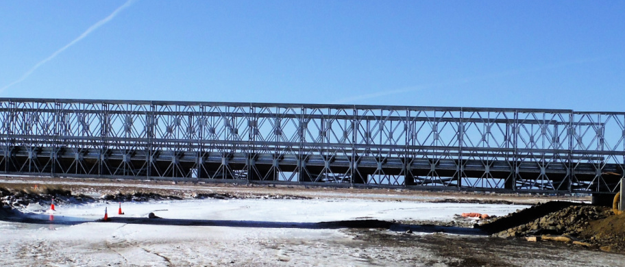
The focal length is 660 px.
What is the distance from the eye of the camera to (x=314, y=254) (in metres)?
23.0

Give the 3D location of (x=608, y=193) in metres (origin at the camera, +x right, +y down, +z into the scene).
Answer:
(15.39, 3.11, 36.64)

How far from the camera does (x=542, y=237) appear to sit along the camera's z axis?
31929 millimetres

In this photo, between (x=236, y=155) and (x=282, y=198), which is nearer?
(x=236, y=155)

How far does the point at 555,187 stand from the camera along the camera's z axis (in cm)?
3841

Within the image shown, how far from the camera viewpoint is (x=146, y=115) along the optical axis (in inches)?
1573

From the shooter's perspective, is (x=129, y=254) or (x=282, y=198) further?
(x=282, y=198)

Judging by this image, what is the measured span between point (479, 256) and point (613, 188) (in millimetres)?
17879

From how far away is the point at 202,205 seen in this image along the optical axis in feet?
175

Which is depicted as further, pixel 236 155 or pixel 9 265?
pixel 236 155

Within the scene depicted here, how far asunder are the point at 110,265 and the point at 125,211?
1003 inches

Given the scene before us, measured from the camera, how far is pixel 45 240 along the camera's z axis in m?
24.7

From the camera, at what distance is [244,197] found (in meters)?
72.3

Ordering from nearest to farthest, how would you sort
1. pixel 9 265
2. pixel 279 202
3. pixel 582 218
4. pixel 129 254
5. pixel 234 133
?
pixel 9 265 → pixel 129 254 → pixel 582 218 → pixel 234 133 → pixel 279 202

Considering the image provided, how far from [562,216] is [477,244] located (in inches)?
303

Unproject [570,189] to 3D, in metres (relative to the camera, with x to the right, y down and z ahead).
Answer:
(13.67, 2.99, 37.09)

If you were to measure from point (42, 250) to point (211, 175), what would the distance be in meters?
18.6

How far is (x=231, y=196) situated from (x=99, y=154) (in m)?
34.0

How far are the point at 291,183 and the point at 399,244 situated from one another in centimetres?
868

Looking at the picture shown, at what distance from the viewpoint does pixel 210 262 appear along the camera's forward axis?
65.6 feet

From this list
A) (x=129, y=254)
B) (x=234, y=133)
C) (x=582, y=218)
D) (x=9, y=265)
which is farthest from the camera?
(x=234, y=133)

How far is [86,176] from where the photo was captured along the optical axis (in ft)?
127

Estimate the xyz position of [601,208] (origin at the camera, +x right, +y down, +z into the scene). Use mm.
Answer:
(14237, 3699, 34692)
